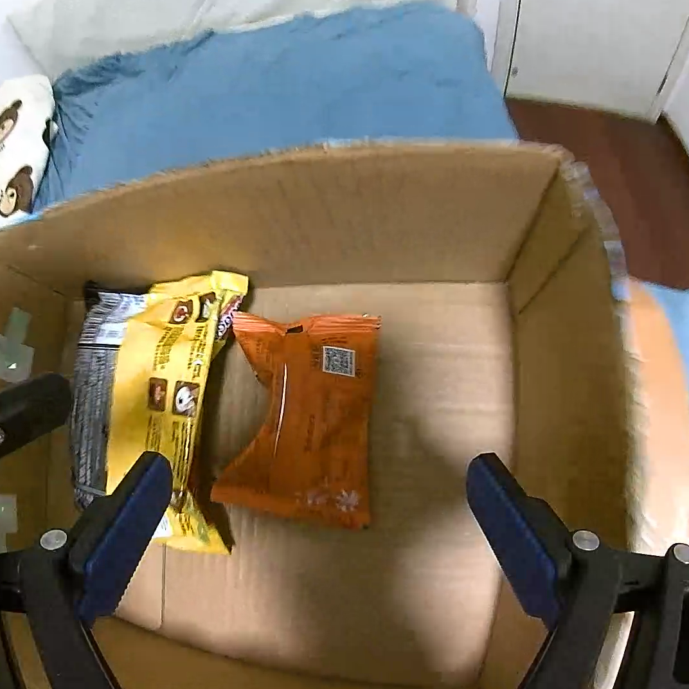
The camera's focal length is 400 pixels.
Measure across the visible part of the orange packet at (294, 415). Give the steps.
Actual size ≈ 9.9 cm
Opposite edges: (289, 517), (300, 322)
Apparent size = √((300 − 289)² + (517 − 322)²) = 195 px
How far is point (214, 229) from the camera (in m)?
0.184
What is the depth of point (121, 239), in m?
0.191
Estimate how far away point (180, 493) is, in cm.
18.0
